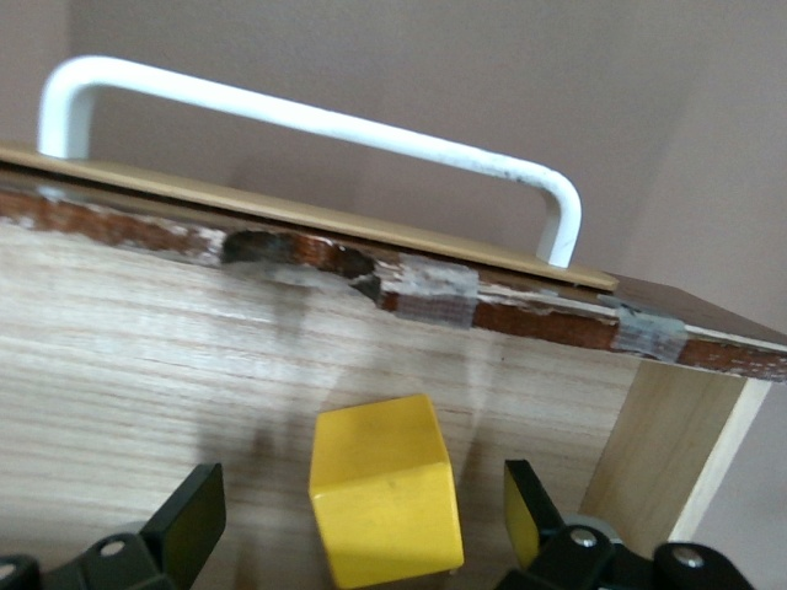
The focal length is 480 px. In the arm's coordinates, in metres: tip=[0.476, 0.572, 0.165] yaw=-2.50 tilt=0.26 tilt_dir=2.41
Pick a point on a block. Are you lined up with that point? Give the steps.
Block: at (384, 504)
Spot straight below the gripper: (365, 470)
Error right in the image: about 0.006 m
Error up in the image: about -0.009 m
Image right, in the arm's axes = (cos(yaw), sin(yaw)) = (cos(-2.50), sin(-2.50)) = (-0.801, -0.598)
Image up, in the arm's axes = (-sin(yaw), cos(yaw)) = (0.598, -0.801)
Move = error right * image right + error up * image up = 0.006 * (-0.801, -0.598) + (-0.009) * (0.598, -0.801) = (-0.010, 0.004) m
New position = tip + move = (0.476, 0.572) + (-0.010, 0.004) = (0.466, 0.576) m
Distance to move = sqrt((-0.010)^2 + 0.004^2) = 0.011 m
Lined up (within 0.02 m)? 0.011 < 0.02, so yes
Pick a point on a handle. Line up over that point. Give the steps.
Handle: at (320, 117)
Spot straight below the gripper: (365, 470)
Error right in the image: about -0.010 m
Error up in the image: about 0.114 m
Image right, in the arm's axes = (cos(yaw), sin(yaw)) = (cos(-2.50), sin(-2.50)) = (-0.801, -0.598)
Image up, in the arm's axes = (-sin(yaw), cos(yaw)) = (0.598, -0.801)
Move = error right * image right + error up * image up = -0.010 * (-0.801, -0.598) + 0.114 * (0.598, -0.801) = (0.076, -0.085) m
New position = tip + move = (0.476, 0.572) + (0.076, -0.085) = (0.552, 0.487) m
Distance to move = sqrt(0.076^2 + (-0.085)^2) = 0.114 m
Lined up before the move (within 0.02 m)? 0.114 >= 0.02, so no
